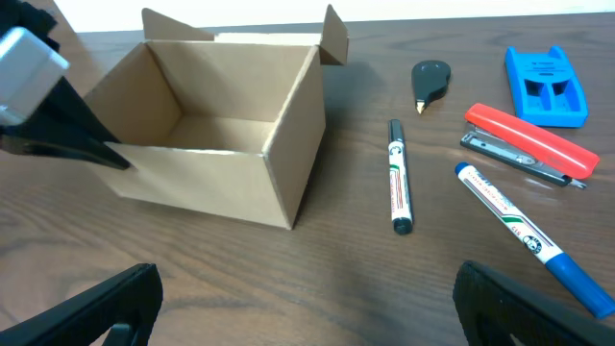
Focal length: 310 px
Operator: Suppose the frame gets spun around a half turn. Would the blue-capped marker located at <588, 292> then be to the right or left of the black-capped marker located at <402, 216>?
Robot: Left.
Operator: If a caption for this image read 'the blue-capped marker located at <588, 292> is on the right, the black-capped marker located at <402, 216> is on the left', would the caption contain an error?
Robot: No.
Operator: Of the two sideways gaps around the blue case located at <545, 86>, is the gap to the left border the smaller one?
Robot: No.
